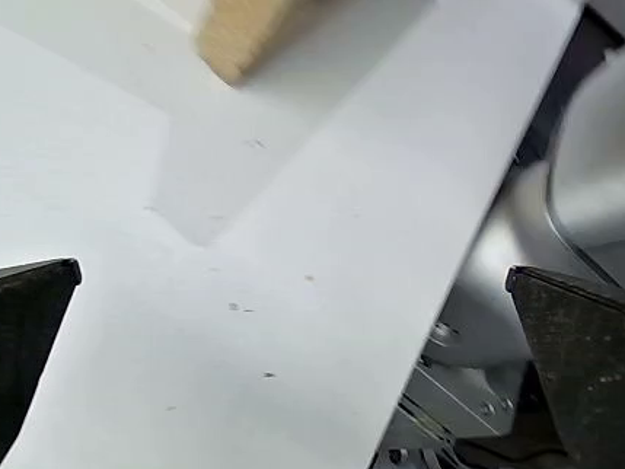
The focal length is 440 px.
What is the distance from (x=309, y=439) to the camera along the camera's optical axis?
149mm

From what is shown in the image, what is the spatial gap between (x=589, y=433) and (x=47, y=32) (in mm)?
197

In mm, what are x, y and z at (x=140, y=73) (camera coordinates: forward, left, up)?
(172, 67, 63)

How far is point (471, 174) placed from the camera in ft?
0.83

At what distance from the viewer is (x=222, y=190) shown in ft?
0.56

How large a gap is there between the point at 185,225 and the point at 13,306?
84mm

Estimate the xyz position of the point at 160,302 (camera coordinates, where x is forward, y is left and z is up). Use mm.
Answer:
(142, 49, -22)

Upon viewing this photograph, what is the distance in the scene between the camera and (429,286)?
0.671 feet

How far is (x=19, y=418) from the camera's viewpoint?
0.08m

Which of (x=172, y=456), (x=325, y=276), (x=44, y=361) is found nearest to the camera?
(x=44, y=361)

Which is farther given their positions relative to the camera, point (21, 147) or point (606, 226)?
point (606, 226)

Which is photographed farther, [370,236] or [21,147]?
[370,236]

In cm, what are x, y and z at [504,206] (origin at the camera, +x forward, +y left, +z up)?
(24.5, -10.6, 1.6)

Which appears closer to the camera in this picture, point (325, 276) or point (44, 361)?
point (44, 361)

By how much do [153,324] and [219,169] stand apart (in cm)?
6.5

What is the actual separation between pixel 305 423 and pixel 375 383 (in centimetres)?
3.3

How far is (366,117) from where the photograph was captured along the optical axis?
227 millimetres

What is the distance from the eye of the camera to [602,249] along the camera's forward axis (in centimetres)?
20.3

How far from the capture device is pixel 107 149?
0.15 metres

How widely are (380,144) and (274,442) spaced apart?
0.479 ft

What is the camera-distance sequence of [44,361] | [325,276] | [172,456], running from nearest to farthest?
[44,361] → [172,456] → [325,276]

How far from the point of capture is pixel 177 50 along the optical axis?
0.606ft

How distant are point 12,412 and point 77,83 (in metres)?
0.12
